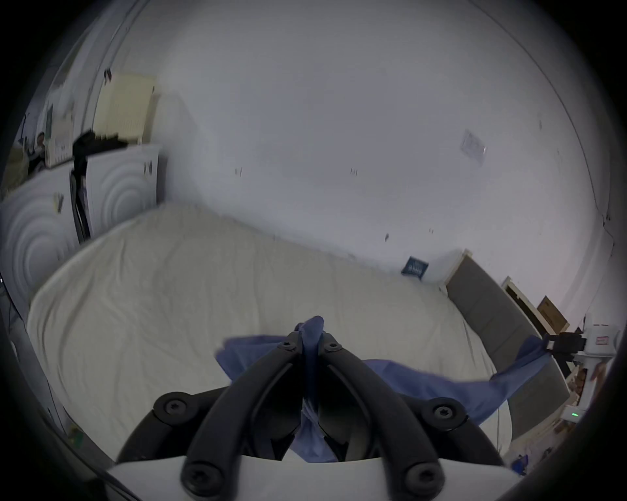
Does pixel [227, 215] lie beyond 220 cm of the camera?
no
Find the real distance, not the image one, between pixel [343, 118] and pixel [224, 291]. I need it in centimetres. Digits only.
97.3
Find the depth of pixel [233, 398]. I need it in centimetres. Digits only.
4.7
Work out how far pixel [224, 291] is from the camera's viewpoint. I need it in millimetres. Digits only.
546
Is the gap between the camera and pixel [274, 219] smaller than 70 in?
yes
